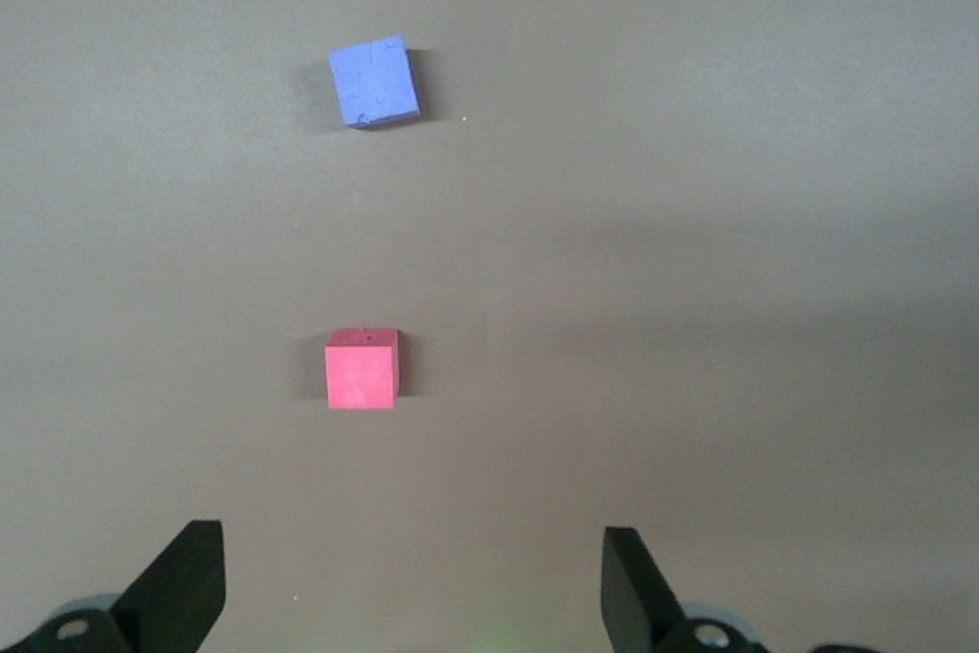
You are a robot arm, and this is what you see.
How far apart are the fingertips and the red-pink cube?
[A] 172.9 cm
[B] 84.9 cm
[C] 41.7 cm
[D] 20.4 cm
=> C
